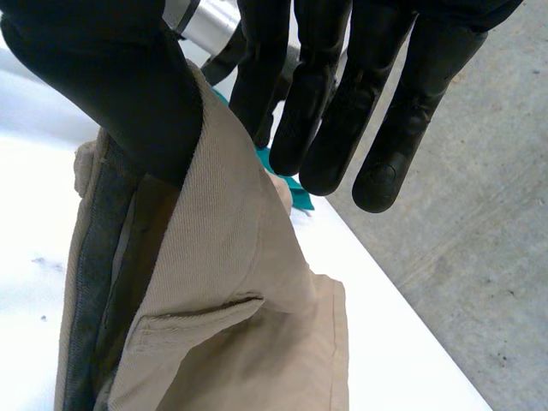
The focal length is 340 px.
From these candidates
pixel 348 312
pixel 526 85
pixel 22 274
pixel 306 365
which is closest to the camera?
pixel 22 274

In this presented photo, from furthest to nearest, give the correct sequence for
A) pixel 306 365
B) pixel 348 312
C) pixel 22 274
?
pixel 348 312 > pixel 306 365 > pixel 22 274

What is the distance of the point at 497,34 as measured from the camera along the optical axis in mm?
692

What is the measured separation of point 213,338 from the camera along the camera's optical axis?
0.340 m

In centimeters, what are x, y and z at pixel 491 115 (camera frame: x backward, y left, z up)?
(-67.6, -44.7, 17.7)

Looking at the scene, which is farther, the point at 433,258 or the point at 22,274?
the point at 433,258

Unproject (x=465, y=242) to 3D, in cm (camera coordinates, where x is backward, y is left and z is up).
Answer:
(-67.3, -39.0, -8.0)

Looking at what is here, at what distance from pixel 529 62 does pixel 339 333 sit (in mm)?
635

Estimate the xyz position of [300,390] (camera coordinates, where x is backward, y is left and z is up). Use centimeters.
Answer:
(-35.2, -3.0, -19.7)

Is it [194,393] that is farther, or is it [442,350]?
[442,350]

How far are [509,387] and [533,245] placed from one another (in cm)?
25.5

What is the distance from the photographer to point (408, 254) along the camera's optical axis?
29.42 inches

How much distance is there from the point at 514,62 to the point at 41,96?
84.9 cm

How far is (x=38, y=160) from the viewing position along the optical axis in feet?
1.299

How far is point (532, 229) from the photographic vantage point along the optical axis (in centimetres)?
60.2

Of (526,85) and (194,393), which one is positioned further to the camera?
(526,85)

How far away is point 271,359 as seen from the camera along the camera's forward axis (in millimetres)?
361

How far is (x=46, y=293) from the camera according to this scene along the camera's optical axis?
27.5 centimetres

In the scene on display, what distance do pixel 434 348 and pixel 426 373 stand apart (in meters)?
0.112

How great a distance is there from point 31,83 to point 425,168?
0.759m

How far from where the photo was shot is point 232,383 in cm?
31.5

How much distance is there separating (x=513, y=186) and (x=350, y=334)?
1.418ft

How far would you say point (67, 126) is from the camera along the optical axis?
0.479 meters
